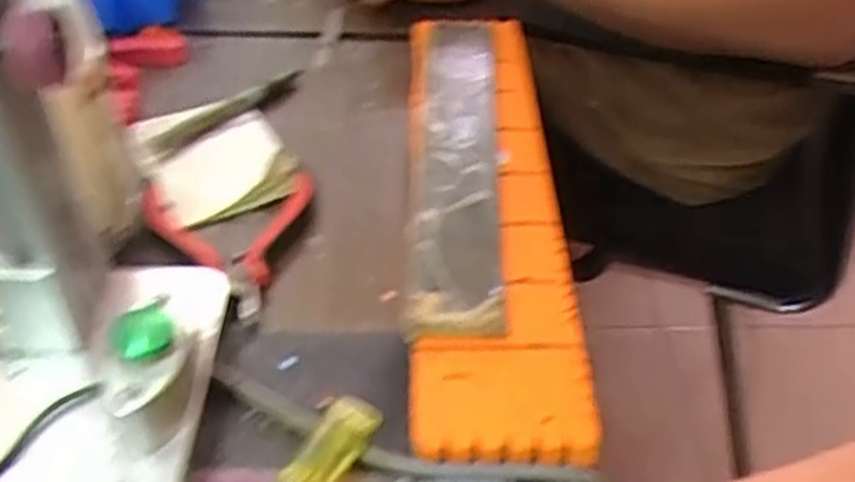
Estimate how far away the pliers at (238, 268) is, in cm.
41.3
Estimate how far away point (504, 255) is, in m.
0.437
